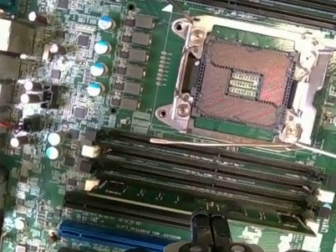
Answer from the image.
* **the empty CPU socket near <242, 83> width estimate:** 5.8 centimetres.
